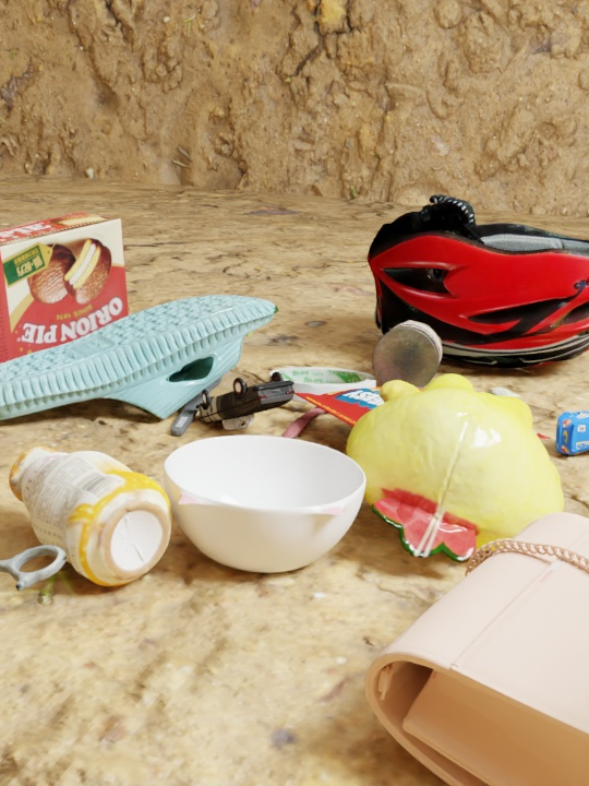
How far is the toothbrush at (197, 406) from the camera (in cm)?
84.0
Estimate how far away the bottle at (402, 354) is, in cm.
89.1
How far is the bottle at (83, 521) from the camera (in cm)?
55.3
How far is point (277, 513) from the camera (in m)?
0.546
